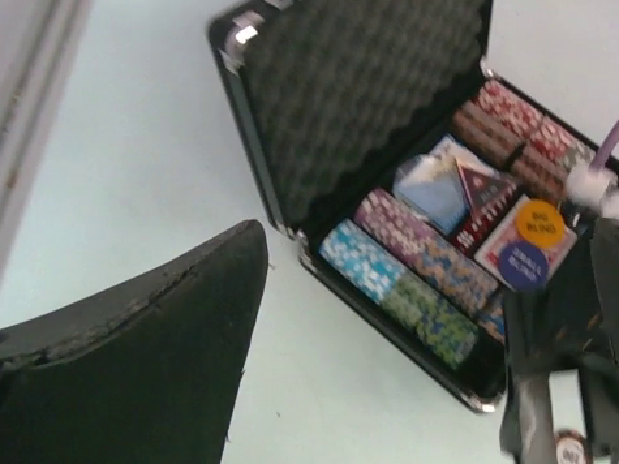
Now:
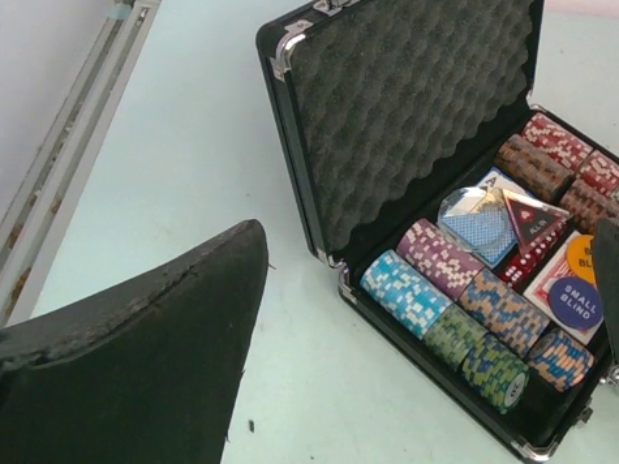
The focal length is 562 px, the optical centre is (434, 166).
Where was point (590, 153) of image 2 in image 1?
[541, 120]
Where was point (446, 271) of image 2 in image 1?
[401, 239]
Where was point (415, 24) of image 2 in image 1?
[366, 5]
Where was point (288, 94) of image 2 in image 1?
[241, 84]
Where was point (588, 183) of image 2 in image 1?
[538, 150]
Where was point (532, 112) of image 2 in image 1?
[485, 79]
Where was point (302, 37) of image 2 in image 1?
[253, 31]
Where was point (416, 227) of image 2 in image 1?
[371, 197]
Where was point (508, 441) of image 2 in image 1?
[458, 393]
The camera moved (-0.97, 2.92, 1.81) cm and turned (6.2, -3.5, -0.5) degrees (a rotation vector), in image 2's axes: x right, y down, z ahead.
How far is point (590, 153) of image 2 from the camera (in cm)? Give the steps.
Same point in image 1: (541, 120)
Lens distortion: small
Corrected for the turn = (541, 120) rotated by (-6.2, 3.5, 0.5) degrees = (577, 182)
Disparity in y = 182 - 153 = 29 px
Pixels from centre = 182 - 166 = 16 px
Depth = (focal length * move down - pixels from centre * move ahead) / disparity = (562 * 2.92 - 16 * 1.81) / 29 = (1641.04 - 28.96) / 29 = 1612.08 / 29 = 55.6 cm
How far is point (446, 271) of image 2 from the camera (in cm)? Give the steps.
Same point in image 1: (401, 239)
Lens distortion: small
Corrected for the turn = (401, 239) rotated by (-6.2, 3.5, 0.5) degrees = (434, 302)
Disparity in y = 302 - 271 = 31 px
Pixels from centre = 302 - 166 = 136 px
Depth = (focal length * move down - pixels from centre * move ahead) / disparity = (562 * 2.92 - 136 * 1.81) / 31 = (1641.04 - 246.16) / 31 = 1394.88 / 31 = 45.0 cm
